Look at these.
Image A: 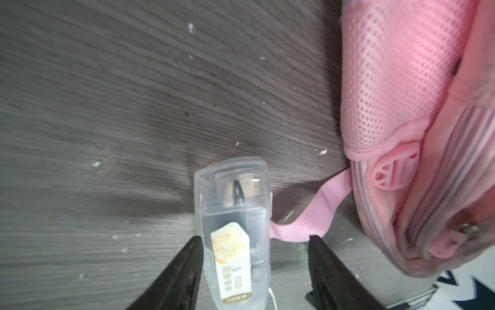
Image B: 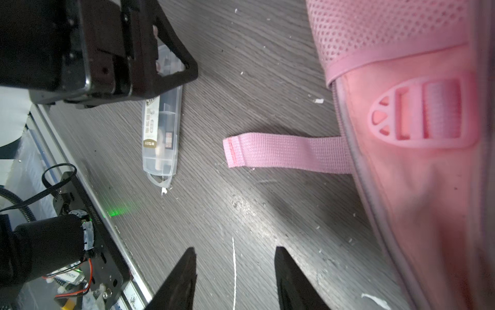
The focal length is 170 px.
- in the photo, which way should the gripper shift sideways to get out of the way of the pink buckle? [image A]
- Left
